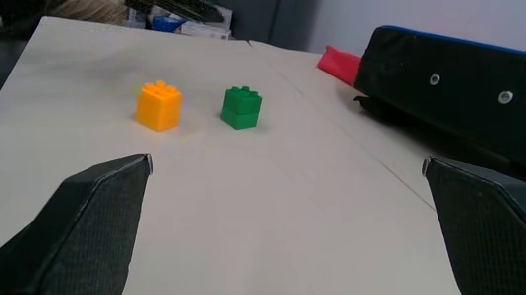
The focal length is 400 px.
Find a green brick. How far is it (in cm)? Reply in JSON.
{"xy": [240, 122], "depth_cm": 42.7}
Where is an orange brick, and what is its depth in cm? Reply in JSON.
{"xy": [160, 102], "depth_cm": 37.1}
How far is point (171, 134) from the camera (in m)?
0.386
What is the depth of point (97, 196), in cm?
7.1
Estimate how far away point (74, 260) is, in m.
0.061
